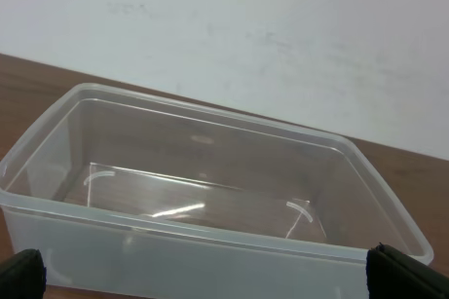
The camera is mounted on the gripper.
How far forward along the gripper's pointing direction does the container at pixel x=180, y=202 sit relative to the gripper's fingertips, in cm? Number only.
23.0
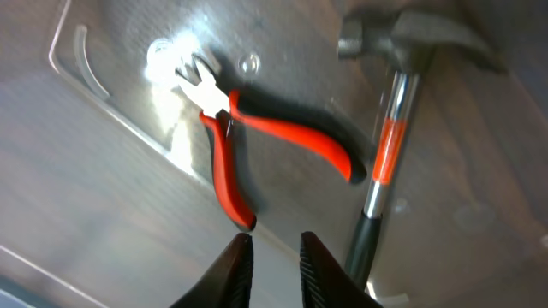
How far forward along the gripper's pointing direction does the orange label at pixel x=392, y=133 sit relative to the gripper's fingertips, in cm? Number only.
5.9
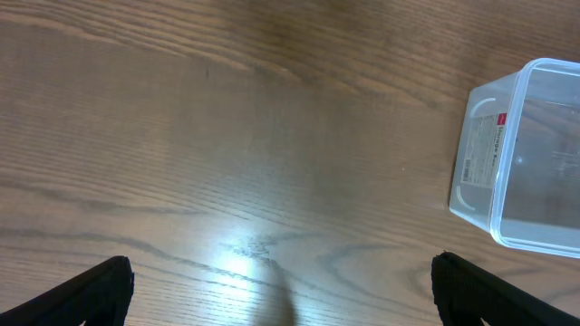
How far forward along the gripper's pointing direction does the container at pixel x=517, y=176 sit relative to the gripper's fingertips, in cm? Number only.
26.8
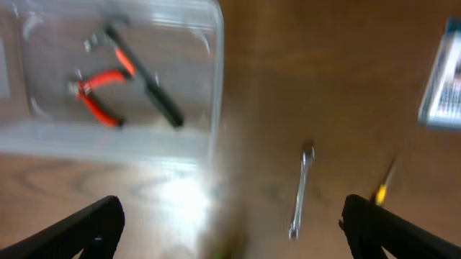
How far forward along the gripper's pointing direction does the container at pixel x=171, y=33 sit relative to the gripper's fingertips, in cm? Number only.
29.2
